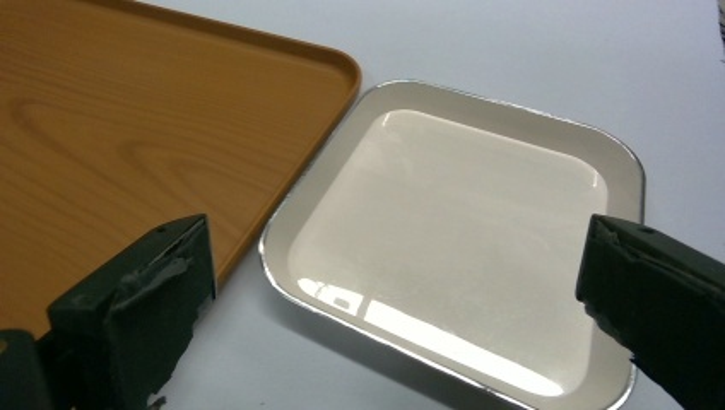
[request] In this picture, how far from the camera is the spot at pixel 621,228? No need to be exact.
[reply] 3 in
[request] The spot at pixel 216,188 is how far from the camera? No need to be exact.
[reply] 8 in
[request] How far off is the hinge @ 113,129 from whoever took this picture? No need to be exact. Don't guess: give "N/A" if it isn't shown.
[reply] N/A
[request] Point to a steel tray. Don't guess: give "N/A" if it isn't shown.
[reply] 513,117
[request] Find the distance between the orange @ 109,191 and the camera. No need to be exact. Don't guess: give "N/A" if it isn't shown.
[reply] N/A
